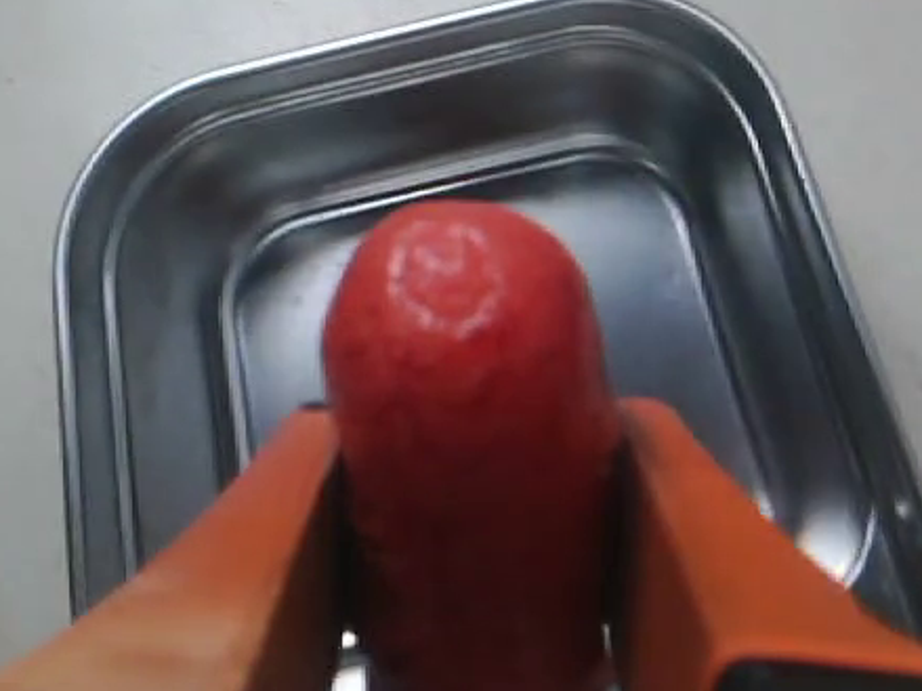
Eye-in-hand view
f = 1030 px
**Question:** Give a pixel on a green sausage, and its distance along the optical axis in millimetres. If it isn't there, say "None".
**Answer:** None

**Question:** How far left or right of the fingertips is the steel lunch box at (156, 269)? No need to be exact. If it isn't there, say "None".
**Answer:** For the steel lunch box at (156, 269): 72 mm left.

